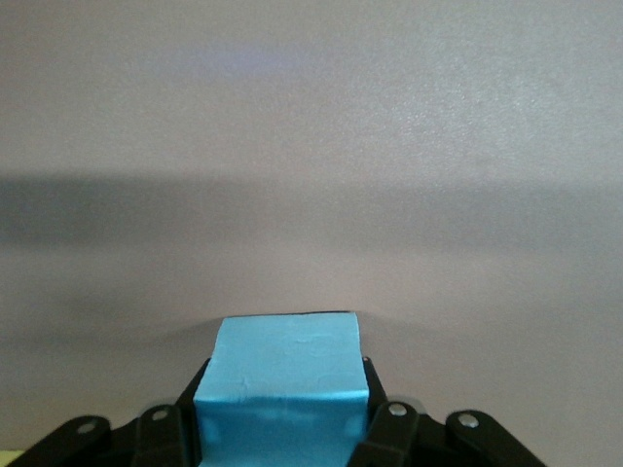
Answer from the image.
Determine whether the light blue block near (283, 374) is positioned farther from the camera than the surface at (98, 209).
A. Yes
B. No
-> B
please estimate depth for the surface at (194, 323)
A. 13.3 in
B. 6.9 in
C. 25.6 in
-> B
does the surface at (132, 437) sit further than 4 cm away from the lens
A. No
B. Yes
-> B
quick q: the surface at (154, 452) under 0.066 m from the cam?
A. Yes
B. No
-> B
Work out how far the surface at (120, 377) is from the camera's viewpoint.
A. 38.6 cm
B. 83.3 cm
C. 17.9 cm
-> C
